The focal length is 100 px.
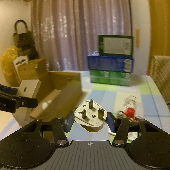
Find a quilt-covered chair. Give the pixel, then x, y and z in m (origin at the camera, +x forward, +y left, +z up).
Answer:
(169, 80), at (0.584, -0.688, 0.054)

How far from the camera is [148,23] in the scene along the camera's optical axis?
53.8 centimetres

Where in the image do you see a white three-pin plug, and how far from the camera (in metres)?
(90,117), 0.129 metres

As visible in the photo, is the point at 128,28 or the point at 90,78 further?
the point at 128,28

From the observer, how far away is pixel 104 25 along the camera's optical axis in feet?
4.275

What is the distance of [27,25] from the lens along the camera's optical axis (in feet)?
5.165

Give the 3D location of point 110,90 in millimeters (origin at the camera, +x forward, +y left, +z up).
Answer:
(576, -152, -30)

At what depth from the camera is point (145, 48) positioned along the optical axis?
698mm

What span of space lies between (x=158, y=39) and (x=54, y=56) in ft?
5.649

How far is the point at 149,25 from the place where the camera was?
522 mm

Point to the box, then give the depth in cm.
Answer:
[59,99], 35.1 cm

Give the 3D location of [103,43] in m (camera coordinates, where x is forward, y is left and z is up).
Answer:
(0.516, -0.099, 0.239)

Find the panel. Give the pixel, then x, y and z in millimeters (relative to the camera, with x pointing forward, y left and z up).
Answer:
(30,90), at (184, 116, -10)

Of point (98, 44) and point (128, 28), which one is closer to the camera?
point (98, 44)

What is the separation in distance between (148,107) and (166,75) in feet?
1.391

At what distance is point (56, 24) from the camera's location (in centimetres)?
147.0

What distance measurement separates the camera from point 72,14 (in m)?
1.313

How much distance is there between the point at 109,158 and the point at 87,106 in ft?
0.339

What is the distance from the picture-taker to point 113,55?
532mm

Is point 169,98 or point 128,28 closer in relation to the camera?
point 169,98

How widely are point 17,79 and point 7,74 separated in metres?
0.249
